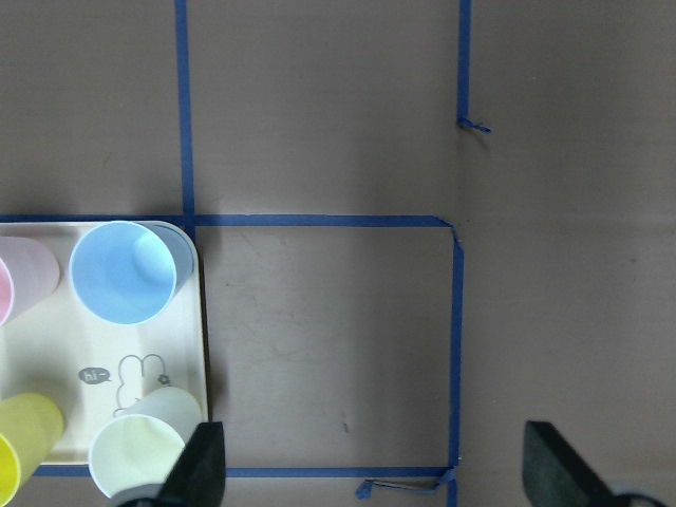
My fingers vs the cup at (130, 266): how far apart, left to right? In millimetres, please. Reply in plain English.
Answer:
The lateral shift required before the jaws line up with the cup at (130, 266) is 198 millimetres to the left.
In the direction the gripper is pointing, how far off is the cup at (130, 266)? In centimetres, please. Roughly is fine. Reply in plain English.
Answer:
The approach depth from the fingertips to the cup at (130, 266) is about 27 centimetres.
